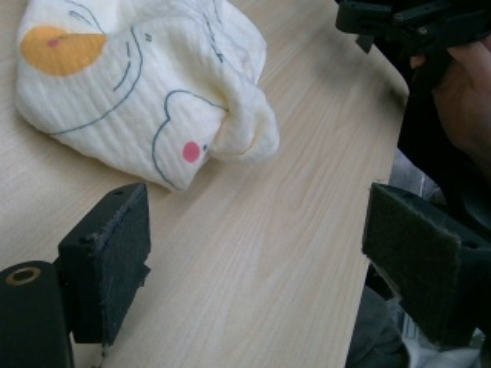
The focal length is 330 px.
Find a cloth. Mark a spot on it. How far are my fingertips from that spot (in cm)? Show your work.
Where the fingertips would meet: at (257, 206), depth ≈ 11.4 cm
Cloth: at (141, 85), depth ≈ 13.7 cm
Forward = object depth - fingertip depth = 13.7 - 11.4 = 2.3 cm
Right of the fingertips ≈ -4.5 cm
Down from the fingertips ≈ -4.8 cm
Total distance = √(forward² + right² + down²) = √(2.3² + (-4.5)² + (-4.8)²) = 7.0 cm
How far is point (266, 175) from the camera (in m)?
0.214
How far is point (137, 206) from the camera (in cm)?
9.2
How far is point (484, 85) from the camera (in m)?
0.292
